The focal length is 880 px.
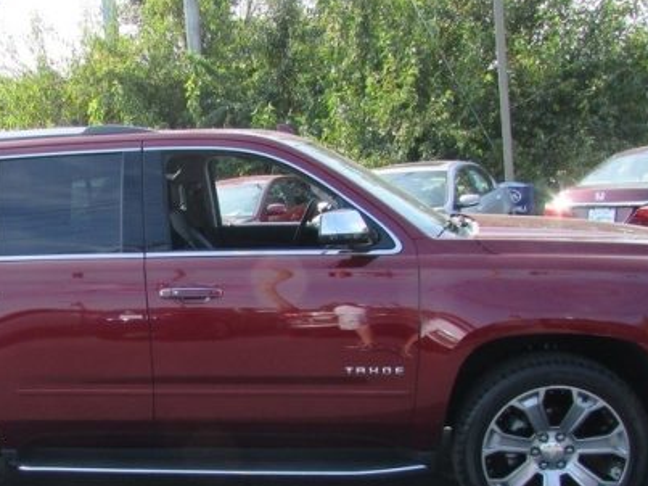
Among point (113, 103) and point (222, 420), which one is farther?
point (113, 103)

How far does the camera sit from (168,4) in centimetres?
2113

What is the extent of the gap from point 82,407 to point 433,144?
13.4 metres

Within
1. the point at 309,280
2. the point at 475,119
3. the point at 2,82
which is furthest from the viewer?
the point at 2,82

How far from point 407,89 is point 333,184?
490 inches

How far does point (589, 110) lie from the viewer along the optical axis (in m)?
17.1

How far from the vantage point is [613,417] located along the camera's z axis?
13.2 ft

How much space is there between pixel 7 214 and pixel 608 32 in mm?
14875

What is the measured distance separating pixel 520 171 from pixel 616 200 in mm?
7373

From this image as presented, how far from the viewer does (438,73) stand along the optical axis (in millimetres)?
16723

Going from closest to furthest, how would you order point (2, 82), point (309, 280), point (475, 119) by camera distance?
point (309, 280) < point (475, 119) < point (2, 82)

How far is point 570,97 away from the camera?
17078 millimetres

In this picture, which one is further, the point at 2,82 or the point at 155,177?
the point at 2,82

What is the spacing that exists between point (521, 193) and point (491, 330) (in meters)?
7.71

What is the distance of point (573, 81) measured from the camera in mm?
16948

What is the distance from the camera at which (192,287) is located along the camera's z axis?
3957 mm

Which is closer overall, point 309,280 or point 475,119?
point 309,280

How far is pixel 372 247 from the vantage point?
4.03 metres

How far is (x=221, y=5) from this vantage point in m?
20.0

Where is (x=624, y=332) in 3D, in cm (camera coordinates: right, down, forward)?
(127, 39, 397)

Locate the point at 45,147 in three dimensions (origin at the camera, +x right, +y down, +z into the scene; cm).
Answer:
(-135, -47, 422)

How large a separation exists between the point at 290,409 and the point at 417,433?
23.3 inches

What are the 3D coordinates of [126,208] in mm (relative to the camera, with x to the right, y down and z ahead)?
(-934, -167, 4126)
